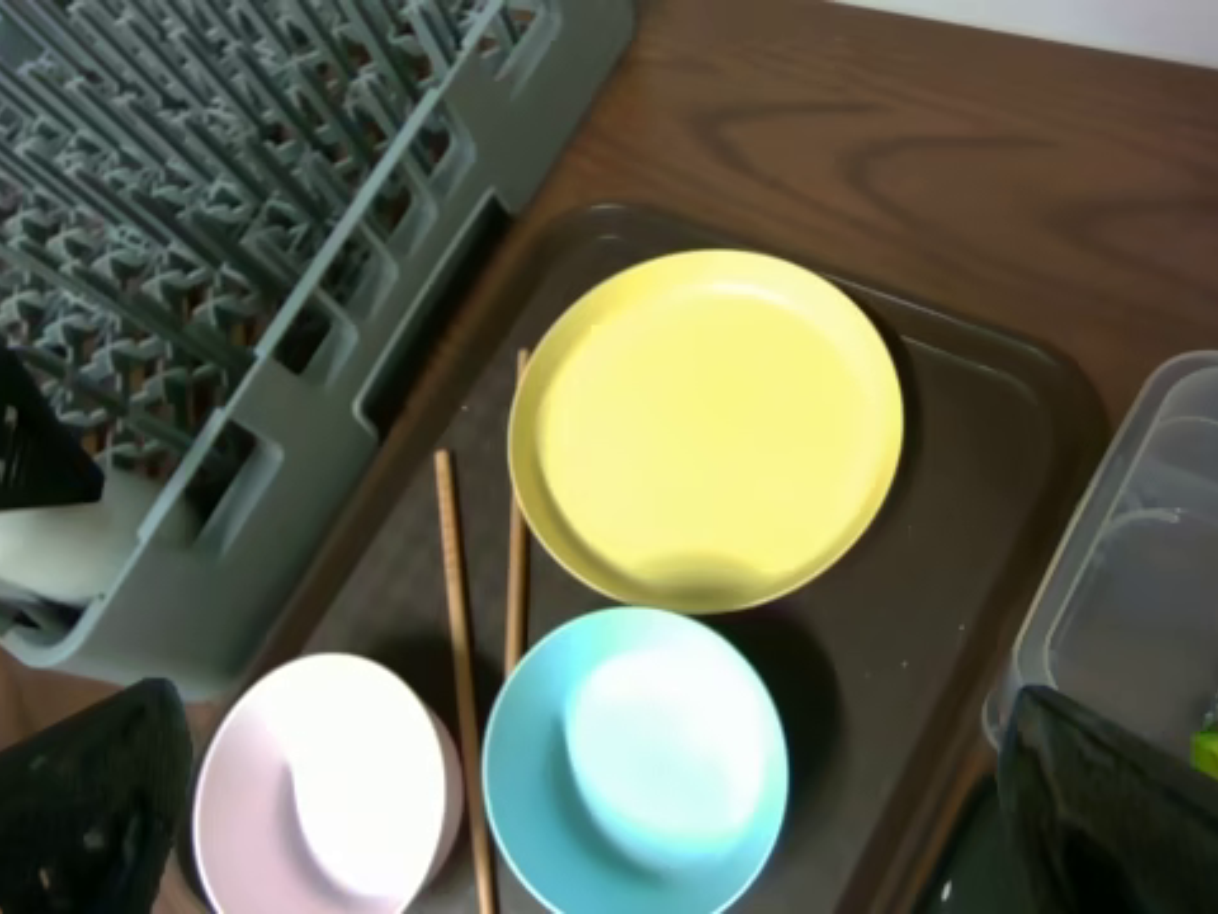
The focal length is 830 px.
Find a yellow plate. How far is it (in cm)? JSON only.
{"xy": [706, 430], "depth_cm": 40.5}
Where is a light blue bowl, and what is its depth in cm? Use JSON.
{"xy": [633, 740], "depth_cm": 35.7}
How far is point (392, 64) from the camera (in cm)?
51.7
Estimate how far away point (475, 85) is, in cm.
42.3
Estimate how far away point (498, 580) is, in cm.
40.8
